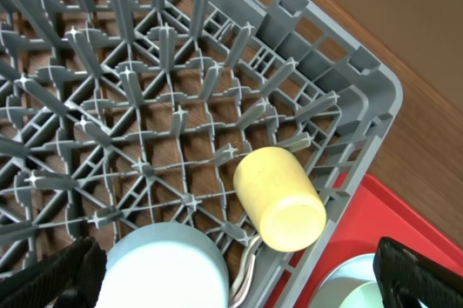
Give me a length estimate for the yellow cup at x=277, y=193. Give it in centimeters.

About 10 centimeters

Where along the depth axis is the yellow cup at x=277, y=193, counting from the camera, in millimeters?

About 228 millimeters

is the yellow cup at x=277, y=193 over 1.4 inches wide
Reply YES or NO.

YES

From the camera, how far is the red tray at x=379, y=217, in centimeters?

About 37 centimeters

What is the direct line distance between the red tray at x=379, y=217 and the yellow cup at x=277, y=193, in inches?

About 9 inches

